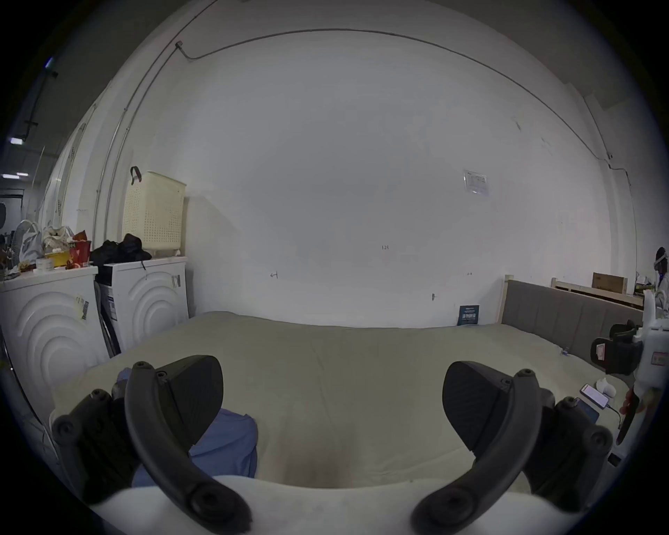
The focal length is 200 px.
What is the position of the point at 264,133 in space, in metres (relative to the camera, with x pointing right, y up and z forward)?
(-0.464, 0.899, 1.064)

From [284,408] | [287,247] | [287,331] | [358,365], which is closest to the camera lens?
[284,408]

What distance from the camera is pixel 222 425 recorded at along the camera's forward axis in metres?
0.32

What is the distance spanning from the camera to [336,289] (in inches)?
44.96

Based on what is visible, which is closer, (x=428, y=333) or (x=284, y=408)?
(x=284, y=408)

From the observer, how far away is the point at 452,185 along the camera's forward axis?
1.07 m

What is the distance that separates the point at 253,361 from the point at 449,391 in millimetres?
727

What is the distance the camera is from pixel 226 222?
1124 millimetres

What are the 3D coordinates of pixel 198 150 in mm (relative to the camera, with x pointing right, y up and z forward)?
(-1026, 881, 1078)

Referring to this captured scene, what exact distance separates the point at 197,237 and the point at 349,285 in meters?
1.08

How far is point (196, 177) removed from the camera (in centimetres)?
109.8

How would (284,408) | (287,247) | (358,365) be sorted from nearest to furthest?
(284,408) → (358,365) → (287,247)

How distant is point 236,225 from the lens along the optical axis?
112.4cm

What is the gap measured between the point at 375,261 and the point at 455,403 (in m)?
1.08

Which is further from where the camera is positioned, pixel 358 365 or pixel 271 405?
pixel 358 365

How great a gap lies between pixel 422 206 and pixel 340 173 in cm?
53.0

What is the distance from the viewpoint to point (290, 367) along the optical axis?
0.63m

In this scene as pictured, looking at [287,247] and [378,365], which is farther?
[287,247]

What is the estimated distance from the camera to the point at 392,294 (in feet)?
3.74

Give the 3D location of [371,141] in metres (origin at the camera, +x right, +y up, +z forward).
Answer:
(0.232, 0.796, 1.060)

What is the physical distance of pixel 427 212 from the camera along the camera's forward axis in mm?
1095

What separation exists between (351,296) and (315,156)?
86.9 centimetres

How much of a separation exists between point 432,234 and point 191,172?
5.654 ft
